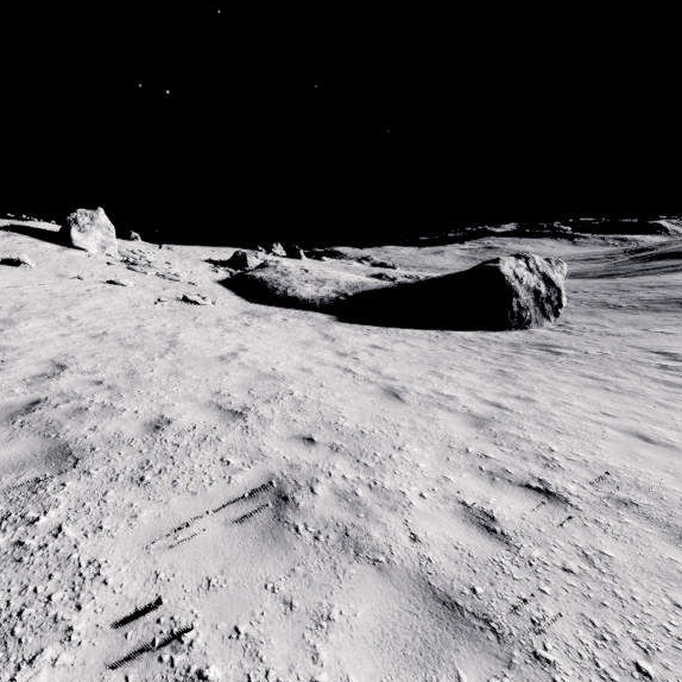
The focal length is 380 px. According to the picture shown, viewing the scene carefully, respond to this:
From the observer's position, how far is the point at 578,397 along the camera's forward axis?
27.6 feet

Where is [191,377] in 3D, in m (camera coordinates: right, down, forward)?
(-2.91, 0.72, 7.32)

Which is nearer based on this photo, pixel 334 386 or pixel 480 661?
pixel 480 661

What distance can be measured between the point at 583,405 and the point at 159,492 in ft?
25.8

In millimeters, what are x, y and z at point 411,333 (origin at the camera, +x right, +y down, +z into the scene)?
(3763, -378, 20494)

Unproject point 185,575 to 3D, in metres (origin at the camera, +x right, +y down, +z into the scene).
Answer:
(-1.11, 1.68, 2.67)

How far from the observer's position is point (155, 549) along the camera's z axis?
288 cm

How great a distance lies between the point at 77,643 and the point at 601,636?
10.6 ft

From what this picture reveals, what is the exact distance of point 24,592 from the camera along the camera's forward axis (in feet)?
7.91

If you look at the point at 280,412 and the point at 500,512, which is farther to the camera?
the point at 280,412

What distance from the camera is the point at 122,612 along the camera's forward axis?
2.34 m

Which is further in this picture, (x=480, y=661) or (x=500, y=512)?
(x=500, y=512)

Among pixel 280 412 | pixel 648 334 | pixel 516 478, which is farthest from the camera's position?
pixel 648 334

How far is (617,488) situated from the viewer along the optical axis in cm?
437

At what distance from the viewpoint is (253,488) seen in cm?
380

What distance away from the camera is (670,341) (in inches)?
762

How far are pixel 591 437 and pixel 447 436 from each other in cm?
232

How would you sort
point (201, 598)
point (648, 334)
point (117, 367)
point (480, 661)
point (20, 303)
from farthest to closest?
point (648, 334), point (20, 303), point (117, 367), point (201, 598), point (480, 661)

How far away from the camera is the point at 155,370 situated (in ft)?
24.8

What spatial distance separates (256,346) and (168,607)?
890 centimetres

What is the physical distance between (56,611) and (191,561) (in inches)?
32.3

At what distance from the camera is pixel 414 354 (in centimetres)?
1278

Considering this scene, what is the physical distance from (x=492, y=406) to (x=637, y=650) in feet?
16.1
